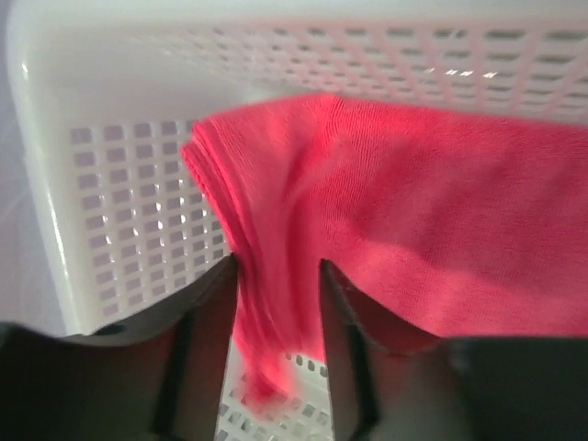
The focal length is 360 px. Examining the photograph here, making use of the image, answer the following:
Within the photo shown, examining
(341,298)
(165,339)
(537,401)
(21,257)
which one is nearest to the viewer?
(537,401)

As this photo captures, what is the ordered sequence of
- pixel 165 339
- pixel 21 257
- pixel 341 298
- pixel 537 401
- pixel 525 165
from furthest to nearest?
1. pixel 21 257
2. pixel 525 165
3. pixel 341 298
4. pixel 165 339
5. pixel 537 401

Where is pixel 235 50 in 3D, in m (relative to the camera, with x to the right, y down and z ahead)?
(-0.019, -0.058, 0.120)

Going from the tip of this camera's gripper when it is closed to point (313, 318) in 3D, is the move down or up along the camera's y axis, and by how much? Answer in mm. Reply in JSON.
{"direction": "down", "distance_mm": 30}

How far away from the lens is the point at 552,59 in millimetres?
78

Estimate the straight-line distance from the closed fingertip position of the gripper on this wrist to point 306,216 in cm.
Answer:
3.4

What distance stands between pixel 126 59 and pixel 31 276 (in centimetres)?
11.2

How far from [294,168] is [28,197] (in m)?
0.12

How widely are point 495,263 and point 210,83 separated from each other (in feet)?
0.51

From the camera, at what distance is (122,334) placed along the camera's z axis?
0.07 metres

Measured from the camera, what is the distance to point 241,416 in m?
0.24

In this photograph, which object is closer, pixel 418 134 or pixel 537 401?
pixel 537 401

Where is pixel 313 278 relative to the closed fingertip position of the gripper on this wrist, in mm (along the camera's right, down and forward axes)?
(16, 10, 30)

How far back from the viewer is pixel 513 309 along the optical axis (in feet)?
0.48

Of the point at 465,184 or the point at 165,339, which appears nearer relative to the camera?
the point at 165,339

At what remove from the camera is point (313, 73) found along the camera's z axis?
131 mm

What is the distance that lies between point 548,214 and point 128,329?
148 mm

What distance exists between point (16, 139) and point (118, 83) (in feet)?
0.17

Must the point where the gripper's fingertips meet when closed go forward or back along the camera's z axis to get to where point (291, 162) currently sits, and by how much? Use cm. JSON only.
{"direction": "forward", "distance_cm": 1.9}

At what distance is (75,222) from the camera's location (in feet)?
0.54

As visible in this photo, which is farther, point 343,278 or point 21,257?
point 21,257

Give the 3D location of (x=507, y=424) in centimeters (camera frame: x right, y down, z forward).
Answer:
(1.7, 1.6, 2.9)

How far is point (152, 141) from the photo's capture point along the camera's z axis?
18.0 cm

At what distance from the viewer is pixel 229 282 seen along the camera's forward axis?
123 millimetres

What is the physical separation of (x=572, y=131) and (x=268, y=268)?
0.13m

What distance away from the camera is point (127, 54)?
5.42 inches

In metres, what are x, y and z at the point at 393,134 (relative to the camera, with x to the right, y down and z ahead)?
(0.044, -0.038, 0.155)
